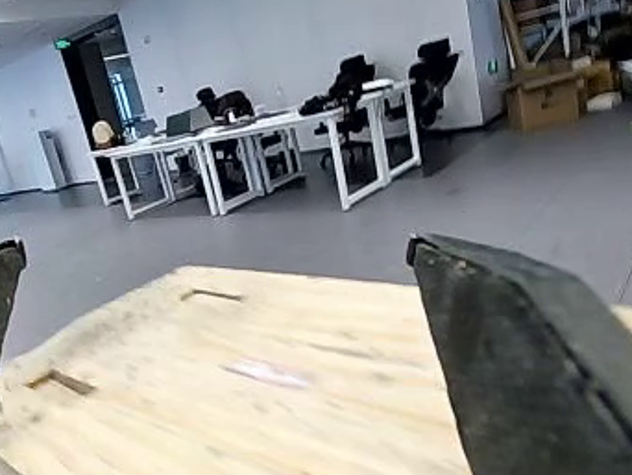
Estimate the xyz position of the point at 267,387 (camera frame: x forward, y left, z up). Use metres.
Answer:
(0.283, 0.025, -0.075)

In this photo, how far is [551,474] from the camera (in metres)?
0.069

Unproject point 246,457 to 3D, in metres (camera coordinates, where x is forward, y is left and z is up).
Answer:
(0.238, 0.030, -0.093)

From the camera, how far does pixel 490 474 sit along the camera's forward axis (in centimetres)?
8.2

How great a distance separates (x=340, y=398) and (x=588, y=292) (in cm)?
20.6

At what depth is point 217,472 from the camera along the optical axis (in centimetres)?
23.1

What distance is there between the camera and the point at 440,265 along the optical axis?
0.094 meters

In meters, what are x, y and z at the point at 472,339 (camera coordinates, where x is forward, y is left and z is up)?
(0.084, -0.021, -0.014)

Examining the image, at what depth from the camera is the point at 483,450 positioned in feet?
0.274

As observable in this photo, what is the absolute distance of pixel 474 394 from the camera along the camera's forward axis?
8.5 centimetres

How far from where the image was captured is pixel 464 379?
88 mm

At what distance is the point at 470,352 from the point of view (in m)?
0.085

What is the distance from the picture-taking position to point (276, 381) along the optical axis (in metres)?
0.287
